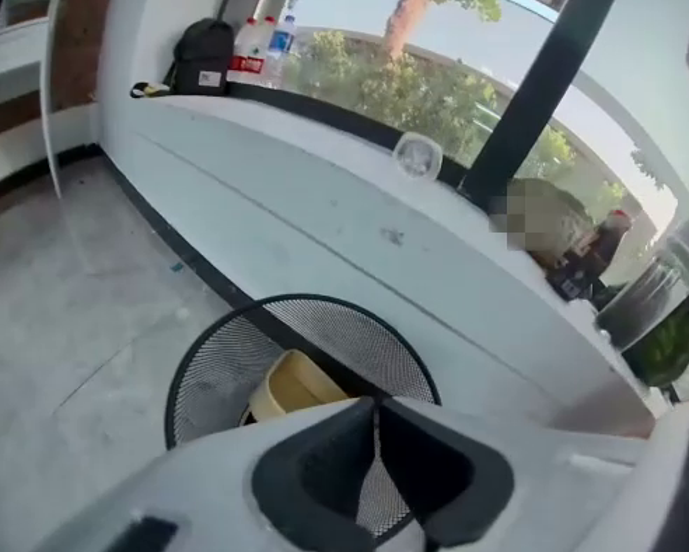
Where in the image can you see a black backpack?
[203, 53]

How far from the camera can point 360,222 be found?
0.233 metres

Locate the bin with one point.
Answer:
(214, 360)

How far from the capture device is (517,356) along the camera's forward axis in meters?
0.196

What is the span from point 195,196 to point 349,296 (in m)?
0.371

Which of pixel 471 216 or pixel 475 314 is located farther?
pixel 471 216

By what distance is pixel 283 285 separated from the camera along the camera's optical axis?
348 millimetres

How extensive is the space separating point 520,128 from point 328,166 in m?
0.350

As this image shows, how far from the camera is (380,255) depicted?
23.8cm

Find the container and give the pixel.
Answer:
(296,387)

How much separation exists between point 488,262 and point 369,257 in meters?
0.131

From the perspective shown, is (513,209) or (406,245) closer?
(406,245)

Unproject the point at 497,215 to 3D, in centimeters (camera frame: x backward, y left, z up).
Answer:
(-32.8, -28.1, 12.1)

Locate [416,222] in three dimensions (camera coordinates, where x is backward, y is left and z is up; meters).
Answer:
(-0.203, -0.071, 0.056)

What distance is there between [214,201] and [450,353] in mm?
452

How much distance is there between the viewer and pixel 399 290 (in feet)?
0.801

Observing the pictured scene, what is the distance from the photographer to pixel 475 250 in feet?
0.600

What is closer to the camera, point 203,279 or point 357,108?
point 357,108

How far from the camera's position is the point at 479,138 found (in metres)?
0.343

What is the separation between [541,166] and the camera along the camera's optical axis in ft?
0.887
